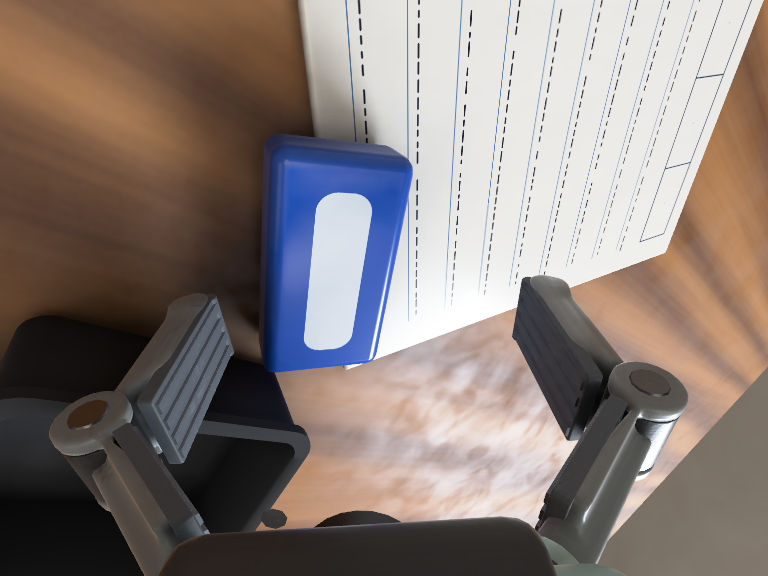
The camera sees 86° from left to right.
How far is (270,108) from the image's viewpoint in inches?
5.15

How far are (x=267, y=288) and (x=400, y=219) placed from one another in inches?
1.98

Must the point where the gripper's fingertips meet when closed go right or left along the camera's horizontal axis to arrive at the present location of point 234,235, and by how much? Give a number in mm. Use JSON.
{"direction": "left", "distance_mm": 49}

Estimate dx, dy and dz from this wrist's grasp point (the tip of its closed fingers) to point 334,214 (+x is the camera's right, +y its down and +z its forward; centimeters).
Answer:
(-1.1, -3.2, -0.8)

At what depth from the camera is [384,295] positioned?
5.99 inches

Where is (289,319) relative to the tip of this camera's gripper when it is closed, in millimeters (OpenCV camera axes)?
(-29, 2, 7)

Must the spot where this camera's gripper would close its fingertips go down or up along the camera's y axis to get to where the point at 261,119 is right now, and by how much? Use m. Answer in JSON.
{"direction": "up", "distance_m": 0.063}

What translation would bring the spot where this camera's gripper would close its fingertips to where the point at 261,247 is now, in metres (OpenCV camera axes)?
(-0.039, -0.023, 0.008)

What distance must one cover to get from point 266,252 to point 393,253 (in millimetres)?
43

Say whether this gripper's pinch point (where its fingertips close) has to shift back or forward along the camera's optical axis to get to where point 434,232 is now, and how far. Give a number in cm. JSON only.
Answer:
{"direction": "forward", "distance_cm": 4.5}

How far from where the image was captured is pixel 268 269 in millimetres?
133

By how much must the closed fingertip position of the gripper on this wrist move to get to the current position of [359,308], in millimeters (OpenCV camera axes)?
(-5, -1, 15)

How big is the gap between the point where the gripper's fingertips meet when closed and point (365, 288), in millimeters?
14

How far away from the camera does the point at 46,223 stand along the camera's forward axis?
119 mm

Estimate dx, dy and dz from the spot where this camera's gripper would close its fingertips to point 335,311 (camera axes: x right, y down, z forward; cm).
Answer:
(-1.3, 0.0, 1.2)

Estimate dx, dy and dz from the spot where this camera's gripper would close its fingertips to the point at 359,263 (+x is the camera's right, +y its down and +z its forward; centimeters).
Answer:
(-0.4, -1.7, 0.5)

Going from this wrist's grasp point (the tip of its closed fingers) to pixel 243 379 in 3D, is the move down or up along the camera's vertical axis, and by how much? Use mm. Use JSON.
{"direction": "down", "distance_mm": 27}

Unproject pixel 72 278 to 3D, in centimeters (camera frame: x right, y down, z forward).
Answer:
(-9.9, -0.3, 12.9)

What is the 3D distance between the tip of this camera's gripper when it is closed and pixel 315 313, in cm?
2.2

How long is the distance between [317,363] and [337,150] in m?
0.079
